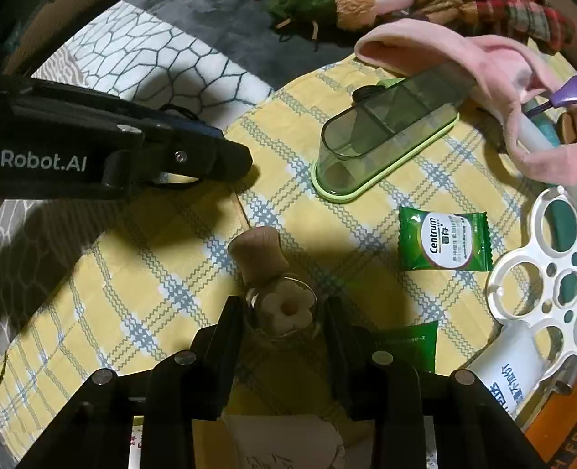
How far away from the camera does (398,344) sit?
118mm

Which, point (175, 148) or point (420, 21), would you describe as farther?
point (420, 21)

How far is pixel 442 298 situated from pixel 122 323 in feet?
0.545

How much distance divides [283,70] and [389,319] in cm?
16.4

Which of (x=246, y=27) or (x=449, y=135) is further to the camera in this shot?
(x=246, y=27)

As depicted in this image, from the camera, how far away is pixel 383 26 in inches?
5.46

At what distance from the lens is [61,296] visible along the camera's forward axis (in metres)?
0.132

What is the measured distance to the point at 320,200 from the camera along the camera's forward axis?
0.138 m

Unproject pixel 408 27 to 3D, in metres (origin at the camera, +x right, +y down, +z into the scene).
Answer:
(0.074, -0.127, 0.127)

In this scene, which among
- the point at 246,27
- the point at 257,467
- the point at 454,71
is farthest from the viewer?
the point at 246,27

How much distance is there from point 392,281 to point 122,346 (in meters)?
0.143

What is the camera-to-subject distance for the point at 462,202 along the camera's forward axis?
13.3 centimetres

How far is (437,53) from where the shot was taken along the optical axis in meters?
0.114

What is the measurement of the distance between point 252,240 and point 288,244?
0.024 metres

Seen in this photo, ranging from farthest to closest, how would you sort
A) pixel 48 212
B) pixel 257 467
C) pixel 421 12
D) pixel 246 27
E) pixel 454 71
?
pixel 246 27 > pixel 48 212 > pixel 421 12 > pixel 454 71 > pixel 257 467

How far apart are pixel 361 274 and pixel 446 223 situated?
0.052 metres

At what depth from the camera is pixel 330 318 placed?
99 mm

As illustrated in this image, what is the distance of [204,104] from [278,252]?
11.2 centimetres

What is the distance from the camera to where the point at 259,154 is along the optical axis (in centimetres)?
14.5

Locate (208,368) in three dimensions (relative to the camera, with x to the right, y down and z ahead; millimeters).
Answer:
(-23, 39, 72)

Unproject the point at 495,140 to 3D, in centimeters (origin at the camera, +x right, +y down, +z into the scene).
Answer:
(13.7, -6.1, 14.1)

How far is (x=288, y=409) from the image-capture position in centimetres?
11.4

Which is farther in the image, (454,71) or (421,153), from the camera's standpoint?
(421,153)
